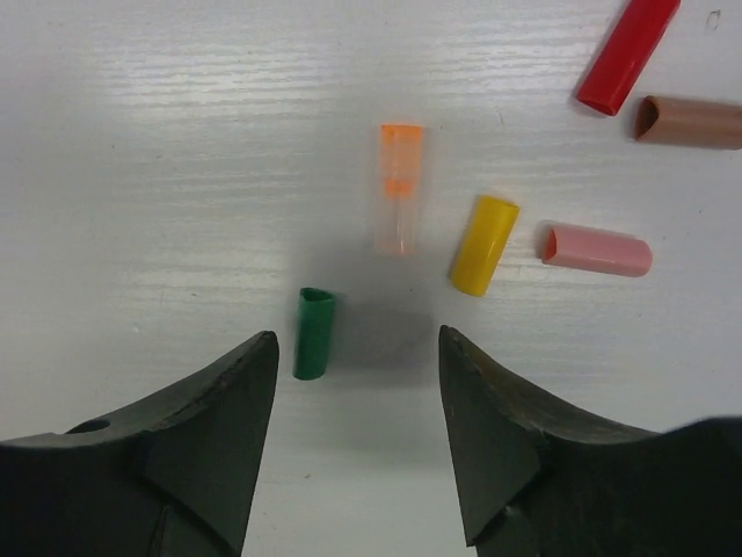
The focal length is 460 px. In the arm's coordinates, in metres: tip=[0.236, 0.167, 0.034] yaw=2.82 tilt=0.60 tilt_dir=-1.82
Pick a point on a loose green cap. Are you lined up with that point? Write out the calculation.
Loose green cap: at (313, 333)
Spot straight below the gripper: (359, 328)
Error right in the picture ≈ -0.015 m
Error up in the picture ≈ 0.000 m
Picture right, in the arm's axes = (cos(yaw), sin(yaw)) = (cos(2.82), sin(2.82)) = (-0.949, 0.316)
Picture up, in the arm's axes = (-sin(yaw), cos(yaw)) = (-0.316, -0.949)
Move = error right × picture right + error up × picture up = -0.015 × (-0.949, 0.316) + 0.000 × (-0.316, -0.949) = (0.014, -0.005) m
New position = tip + move = (0.236, 0.167) + (0.014, -0.005) = (0.250, 0.162) m
Distance to move = √(0.014² + (-0.005)²) = 0.015 m
Lined up (within 0.02 m)? 0.015 < 0.02, so yes
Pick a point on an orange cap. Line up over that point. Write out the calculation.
Orange cap: at (399, 188)
Spot straight below the gripper: (359, 328)
Error right in the picture ≈ 0.014 m
Error up in the picture ≈ 0.048 m
Picture right, in the arm's axes = (cos(yaw), sin(yaw)) = (cos(2.82), sin(2.82)) = (-0.949, 0.316)
Picture up, in the arm's axes = (-sin(yaw), cos(yaw)) = (-0.316, -0.949)
Move = error right × picture right + error up × picture up = 0.014 × (-0.949, 0.316) + 0.048 × (-0.316, -0.949) = (-0.028, -0.041) m
New position = tip + move = (0.236, 0.167) + (-0.028, -0.041) = (0.208, 0.126) m
Distance to move = √((-0.028)² + (-0.041)²) = 0.050 m
Already lined up (within 0.02 m)? 0.050 ≥ 0.02, so no
